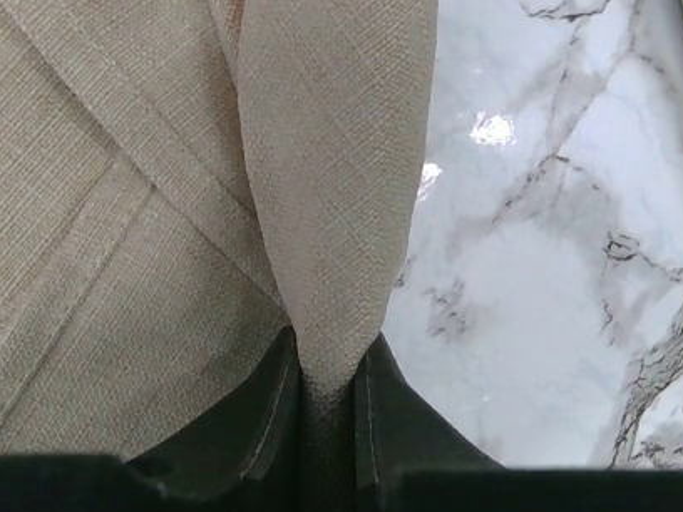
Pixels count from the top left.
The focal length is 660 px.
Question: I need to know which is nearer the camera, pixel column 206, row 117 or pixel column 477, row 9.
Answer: It looks like pixel column 206, row 117 is nearer.

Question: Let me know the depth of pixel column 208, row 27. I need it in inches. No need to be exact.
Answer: It's about 6 inches away.

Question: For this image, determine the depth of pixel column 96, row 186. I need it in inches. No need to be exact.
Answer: Close to 5 inches.

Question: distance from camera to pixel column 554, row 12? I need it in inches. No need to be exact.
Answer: That's 7 inches.

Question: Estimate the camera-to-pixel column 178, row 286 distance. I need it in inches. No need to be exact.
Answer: The depth is 6 inches.

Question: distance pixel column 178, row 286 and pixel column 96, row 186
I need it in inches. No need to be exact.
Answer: roughly 1 inch

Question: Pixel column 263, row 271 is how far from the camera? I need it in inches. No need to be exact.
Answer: Pixel column 263, row 271 sits about 6 inches away.

